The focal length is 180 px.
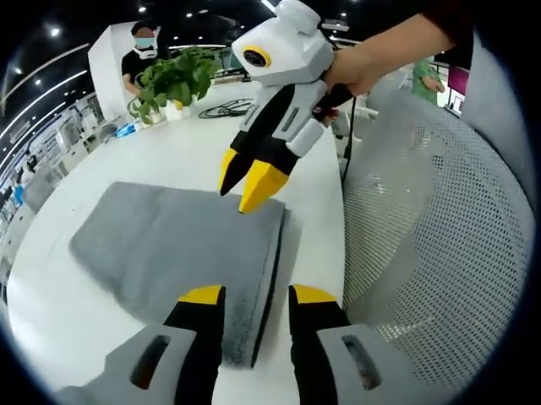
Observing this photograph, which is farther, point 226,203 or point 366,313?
point 226,203

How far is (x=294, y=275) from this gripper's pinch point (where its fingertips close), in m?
0.053

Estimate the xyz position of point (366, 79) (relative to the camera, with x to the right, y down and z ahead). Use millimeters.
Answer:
(111, -138, 136)

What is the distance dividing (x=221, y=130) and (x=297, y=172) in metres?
0.281

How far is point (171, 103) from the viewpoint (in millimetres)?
540

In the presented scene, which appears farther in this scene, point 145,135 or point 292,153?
point 145,135

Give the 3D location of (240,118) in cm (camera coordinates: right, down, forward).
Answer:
(-7.6, -26.9, 50.2)

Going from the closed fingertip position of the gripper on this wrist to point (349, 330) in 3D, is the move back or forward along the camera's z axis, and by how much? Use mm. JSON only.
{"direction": "back", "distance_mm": 69}

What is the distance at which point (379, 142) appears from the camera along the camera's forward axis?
197 millimetres

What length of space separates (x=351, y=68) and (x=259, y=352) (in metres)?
0.271

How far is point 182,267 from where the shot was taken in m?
0.162

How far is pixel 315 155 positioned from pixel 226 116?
370 mm

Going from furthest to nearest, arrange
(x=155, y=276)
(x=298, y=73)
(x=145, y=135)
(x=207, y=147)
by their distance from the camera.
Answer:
(x=145, y=135) → (x=207, y=147) → (x=155, y=276) → (x=298, y=73)

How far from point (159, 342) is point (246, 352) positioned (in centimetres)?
8.8

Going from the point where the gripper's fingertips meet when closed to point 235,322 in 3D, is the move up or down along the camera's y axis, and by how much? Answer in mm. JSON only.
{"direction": "down", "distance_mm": 44}

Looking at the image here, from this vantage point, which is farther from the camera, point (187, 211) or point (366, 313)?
point (187, 211)

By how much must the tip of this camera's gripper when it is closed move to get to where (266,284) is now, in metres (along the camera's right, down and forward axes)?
(0.004, 0.018, 0.022)

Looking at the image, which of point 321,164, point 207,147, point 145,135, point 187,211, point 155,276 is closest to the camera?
point 155,276

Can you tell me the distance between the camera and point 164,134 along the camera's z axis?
1.626 feet

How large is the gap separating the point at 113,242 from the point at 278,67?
0.290m

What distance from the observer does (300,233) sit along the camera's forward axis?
0.651 feet

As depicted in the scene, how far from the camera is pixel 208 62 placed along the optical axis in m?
0.533

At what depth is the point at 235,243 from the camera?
0.182 m

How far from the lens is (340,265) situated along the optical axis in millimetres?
165

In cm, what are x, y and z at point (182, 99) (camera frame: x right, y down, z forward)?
(-29.2, -37.3, 50.1)

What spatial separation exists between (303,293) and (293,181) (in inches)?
7.51

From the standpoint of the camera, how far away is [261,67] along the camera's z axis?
0.130m
